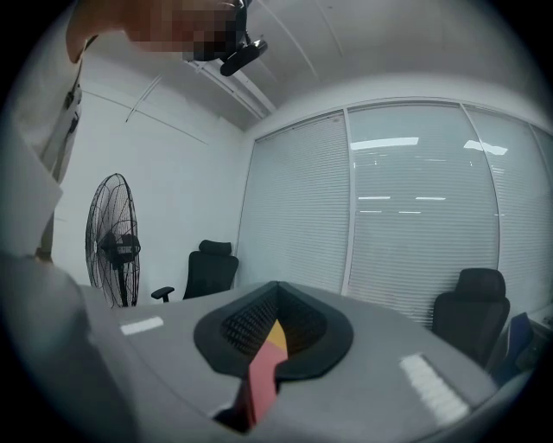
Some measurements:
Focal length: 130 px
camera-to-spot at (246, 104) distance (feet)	4
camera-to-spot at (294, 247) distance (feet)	3
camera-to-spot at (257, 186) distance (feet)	5
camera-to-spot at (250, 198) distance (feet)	5
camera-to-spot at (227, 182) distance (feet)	5
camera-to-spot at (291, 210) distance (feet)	4
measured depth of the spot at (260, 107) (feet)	5
